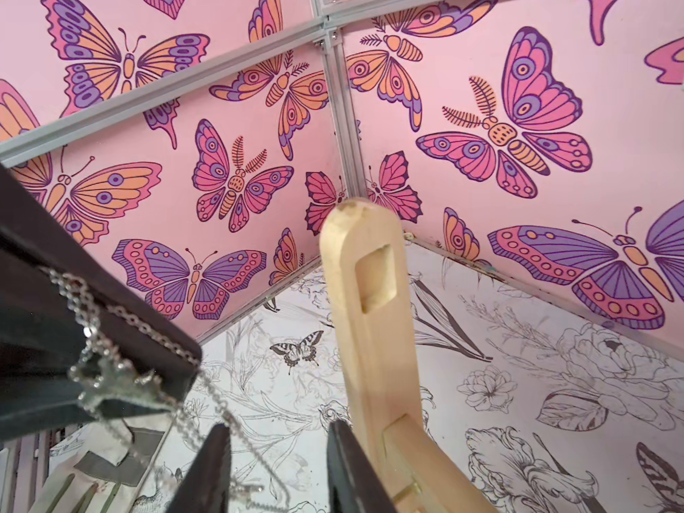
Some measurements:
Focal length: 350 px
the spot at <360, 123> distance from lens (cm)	73.0
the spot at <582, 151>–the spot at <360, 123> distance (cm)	38.3
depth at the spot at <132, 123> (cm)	48.8
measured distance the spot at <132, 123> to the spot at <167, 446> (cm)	45.2
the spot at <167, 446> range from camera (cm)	46.3
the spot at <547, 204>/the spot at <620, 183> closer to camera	spot at <620, 183>
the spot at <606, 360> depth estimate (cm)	48.2
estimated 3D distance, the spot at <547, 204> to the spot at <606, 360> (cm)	19.0
